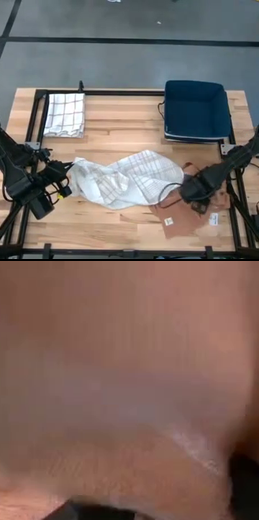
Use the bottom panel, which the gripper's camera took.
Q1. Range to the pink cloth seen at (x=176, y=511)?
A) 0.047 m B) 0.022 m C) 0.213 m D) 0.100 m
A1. D

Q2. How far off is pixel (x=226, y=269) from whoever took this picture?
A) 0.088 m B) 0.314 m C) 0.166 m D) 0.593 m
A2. A

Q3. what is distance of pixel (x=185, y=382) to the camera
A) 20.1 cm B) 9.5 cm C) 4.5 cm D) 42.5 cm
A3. B

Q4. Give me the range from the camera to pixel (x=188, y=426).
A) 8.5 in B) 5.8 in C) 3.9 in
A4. C

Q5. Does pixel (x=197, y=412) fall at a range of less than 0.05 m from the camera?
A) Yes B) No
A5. B

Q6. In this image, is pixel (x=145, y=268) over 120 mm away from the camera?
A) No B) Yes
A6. A

